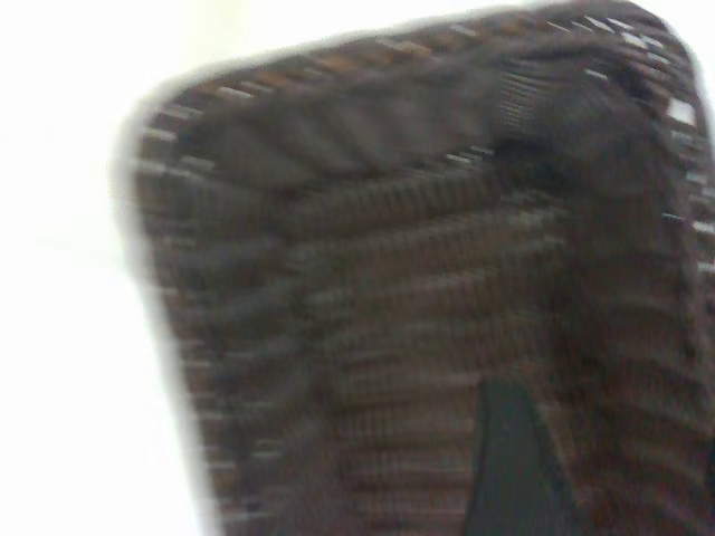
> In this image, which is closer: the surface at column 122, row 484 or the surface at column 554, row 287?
surface at column 554, row 287
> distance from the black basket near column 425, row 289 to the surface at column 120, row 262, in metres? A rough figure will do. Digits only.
0.16
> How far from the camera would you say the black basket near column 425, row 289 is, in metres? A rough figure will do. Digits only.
0.33
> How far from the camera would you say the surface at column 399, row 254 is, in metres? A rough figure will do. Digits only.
0.33
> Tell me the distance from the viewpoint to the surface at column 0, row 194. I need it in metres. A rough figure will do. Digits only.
0.38
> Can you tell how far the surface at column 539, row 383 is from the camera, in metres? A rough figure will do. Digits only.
0.33
